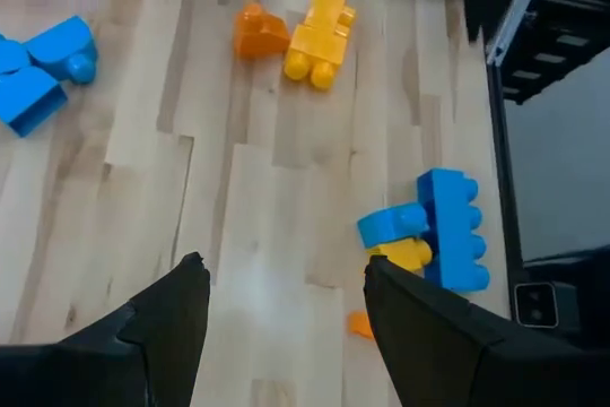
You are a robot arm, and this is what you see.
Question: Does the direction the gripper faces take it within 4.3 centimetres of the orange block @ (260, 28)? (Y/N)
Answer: N

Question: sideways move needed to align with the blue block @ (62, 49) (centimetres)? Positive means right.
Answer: -20.9

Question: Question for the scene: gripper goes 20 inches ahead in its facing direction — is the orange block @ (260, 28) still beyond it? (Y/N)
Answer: N

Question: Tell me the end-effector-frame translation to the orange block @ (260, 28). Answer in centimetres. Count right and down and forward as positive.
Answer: [-0.6, -10.3, 35.0]

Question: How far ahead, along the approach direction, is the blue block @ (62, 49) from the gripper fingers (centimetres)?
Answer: 30.8

